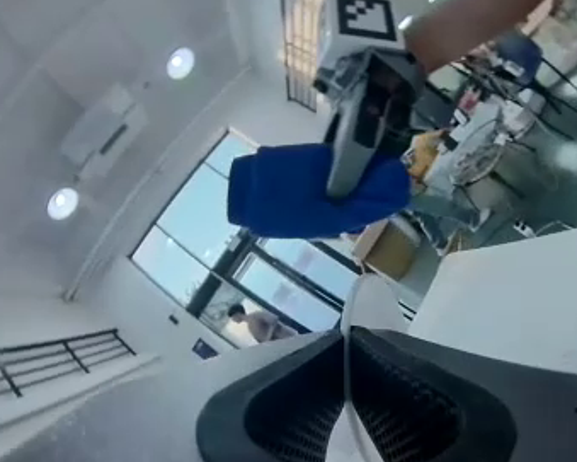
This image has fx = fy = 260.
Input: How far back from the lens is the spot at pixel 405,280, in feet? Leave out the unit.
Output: 10.9
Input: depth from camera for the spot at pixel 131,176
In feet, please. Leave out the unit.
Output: 16.7
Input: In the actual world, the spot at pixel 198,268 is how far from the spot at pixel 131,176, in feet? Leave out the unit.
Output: 7.7
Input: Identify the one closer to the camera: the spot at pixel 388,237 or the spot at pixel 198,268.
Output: spot at pixel 388,237
